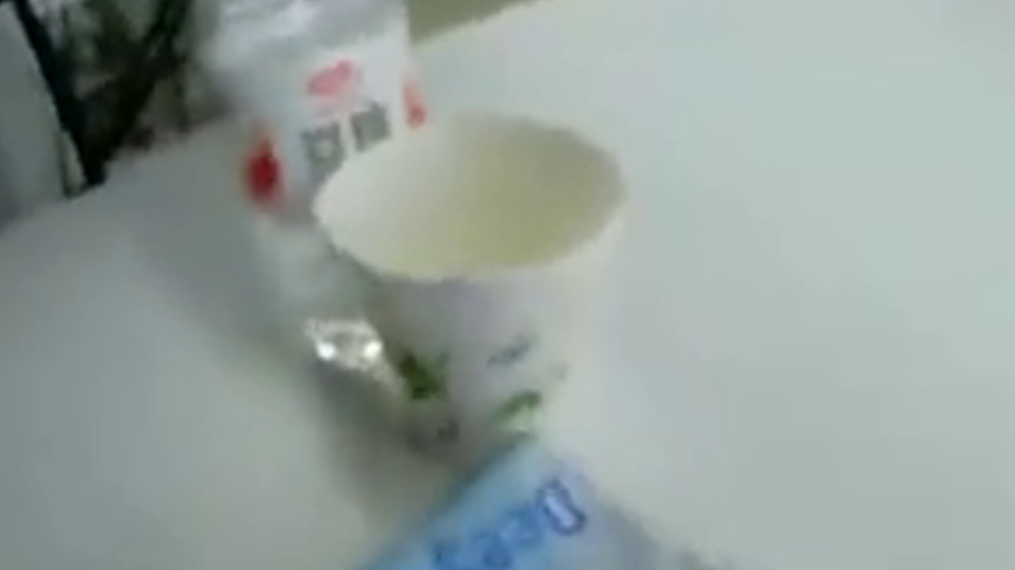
### If this photo were mirrored horizontally, would the bottle at (x=302, y=26) appear to the right or left of the white paper cup?
right

### For someone facing the camera, would it be right to tell them the white paper cup is on their left compared to the bottle at (x=302, y=26)?
yes

